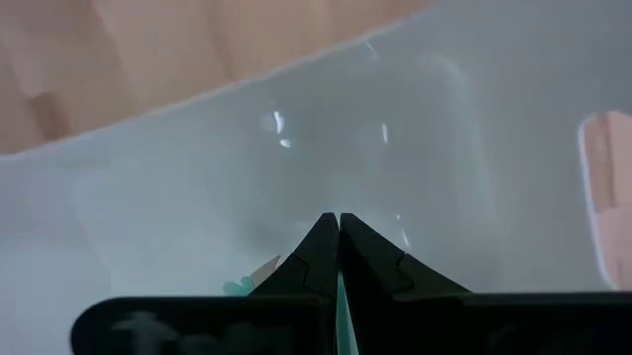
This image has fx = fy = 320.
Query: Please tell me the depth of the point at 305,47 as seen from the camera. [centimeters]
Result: 13.0 cm
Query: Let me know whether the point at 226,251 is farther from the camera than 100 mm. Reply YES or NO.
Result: YES
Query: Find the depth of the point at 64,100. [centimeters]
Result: 13.3 cm
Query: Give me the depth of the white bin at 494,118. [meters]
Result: 0.137 m
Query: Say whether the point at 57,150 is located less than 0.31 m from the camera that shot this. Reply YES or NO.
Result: YES
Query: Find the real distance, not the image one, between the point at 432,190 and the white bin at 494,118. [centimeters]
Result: 4.0 cm
